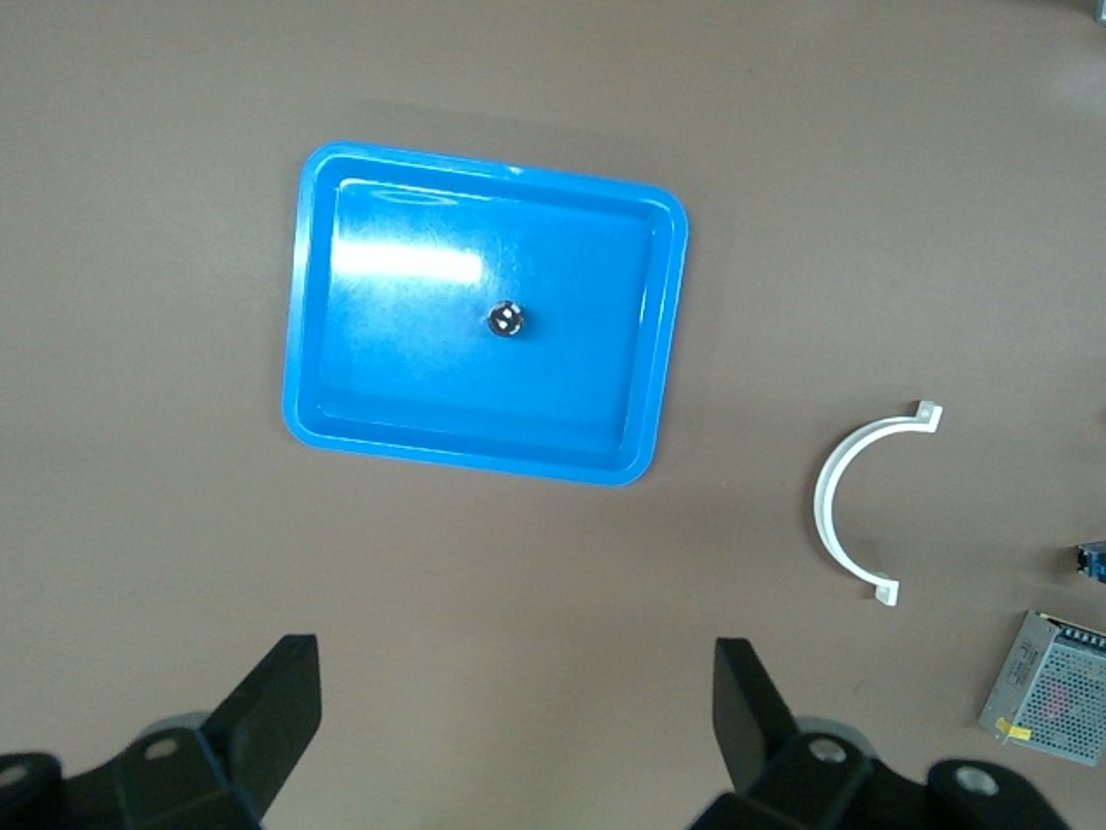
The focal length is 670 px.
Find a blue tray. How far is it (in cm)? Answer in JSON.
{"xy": [346, 398], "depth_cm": 61.5}
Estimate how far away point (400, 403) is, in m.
0.617
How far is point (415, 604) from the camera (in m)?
0.648
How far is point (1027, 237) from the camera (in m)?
0.616
